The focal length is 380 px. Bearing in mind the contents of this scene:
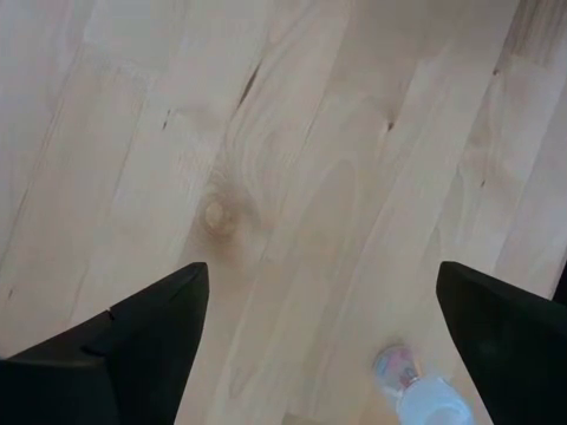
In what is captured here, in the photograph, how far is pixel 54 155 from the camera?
0.724ft

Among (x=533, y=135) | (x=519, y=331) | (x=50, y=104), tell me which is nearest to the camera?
(x=519, y=331)

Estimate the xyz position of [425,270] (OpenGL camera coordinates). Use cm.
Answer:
(9.0, -3.7, -24.0)

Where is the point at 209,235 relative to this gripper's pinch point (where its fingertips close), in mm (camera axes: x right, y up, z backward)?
(-55, 6, -120)

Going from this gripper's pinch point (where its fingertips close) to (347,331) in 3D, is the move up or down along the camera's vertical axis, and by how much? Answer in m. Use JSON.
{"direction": "down", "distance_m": 0.054}

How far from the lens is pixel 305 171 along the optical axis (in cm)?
23.2

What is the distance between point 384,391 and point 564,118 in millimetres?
209

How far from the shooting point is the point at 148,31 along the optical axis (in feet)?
0.728

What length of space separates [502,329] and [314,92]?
18.4 centimetres

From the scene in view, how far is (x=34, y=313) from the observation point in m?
0.223

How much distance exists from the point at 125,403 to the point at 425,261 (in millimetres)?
209

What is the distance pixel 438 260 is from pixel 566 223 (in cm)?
9.1

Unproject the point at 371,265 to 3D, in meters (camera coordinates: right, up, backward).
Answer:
(0.055, -0.033, -0.237)

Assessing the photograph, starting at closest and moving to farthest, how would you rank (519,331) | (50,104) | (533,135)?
(519,331) → (50,104) → (533,135)

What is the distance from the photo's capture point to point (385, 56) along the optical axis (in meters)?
0.233

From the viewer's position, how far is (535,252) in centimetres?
24.6

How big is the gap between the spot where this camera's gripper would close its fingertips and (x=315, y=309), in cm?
13.3

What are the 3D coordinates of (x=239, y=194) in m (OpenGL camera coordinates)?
(-0.027, 0.011, -0.229)

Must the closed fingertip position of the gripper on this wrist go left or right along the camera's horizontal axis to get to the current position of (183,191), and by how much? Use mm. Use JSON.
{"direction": "left", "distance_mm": 70}

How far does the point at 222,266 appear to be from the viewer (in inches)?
9.08

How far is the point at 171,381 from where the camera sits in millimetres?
85

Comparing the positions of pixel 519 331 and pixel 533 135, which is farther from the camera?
pixel 533 135

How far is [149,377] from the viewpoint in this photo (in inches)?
2.96

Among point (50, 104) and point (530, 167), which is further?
point (530, 167)

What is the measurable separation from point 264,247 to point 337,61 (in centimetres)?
12.0
